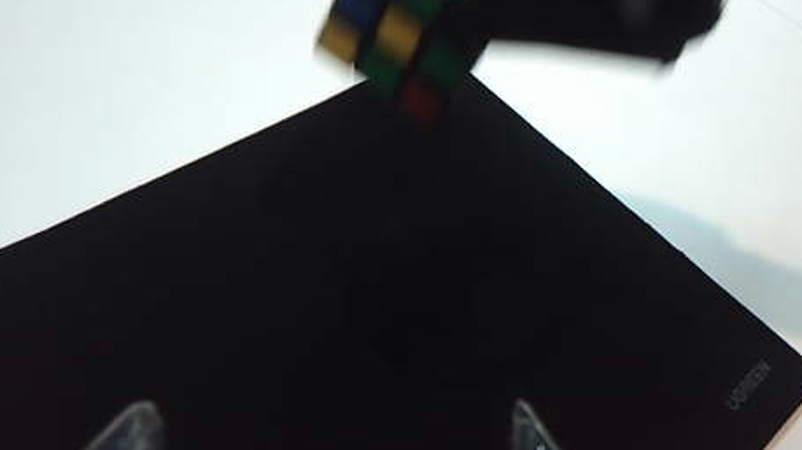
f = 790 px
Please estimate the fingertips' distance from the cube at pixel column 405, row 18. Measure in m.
0.203
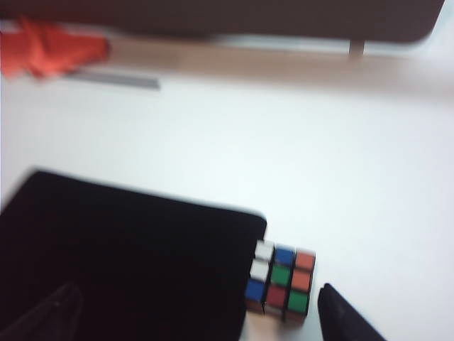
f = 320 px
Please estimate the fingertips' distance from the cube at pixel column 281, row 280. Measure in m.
0.210
